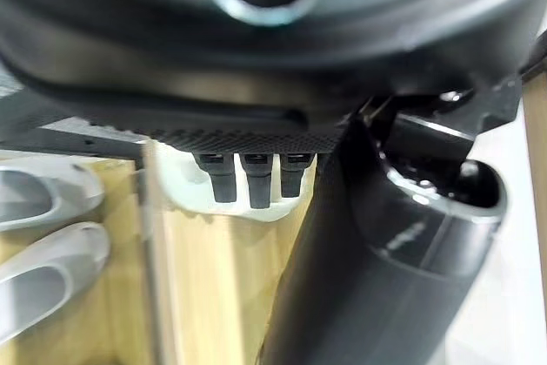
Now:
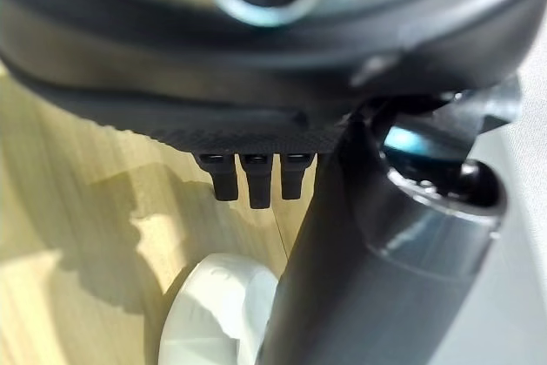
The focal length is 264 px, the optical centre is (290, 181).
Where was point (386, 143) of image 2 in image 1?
moved
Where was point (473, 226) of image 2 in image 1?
on the gripper
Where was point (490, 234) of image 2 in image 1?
on the gripper
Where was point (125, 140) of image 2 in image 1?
[219, 227]
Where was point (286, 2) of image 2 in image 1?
on the gripper
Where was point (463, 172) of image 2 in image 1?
on the gripper
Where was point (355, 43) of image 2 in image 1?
moved
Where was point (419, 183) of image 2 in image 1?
on the gripper
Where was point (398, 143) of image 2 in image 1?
moved
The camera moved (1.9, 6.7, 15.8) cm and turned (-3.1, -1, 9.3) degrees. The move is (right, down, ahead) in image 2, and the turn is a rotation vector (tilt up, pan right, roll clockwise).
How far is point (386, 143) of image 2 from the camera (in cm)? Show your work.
Match in image 1: it moved, so can't triangulate
Depth ≈ 5.4 cm
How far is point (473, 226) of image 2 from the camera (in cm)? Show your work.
Match in image 1: it moves with the camera, so can't triangulate
Depth ≈ 4.8 cm
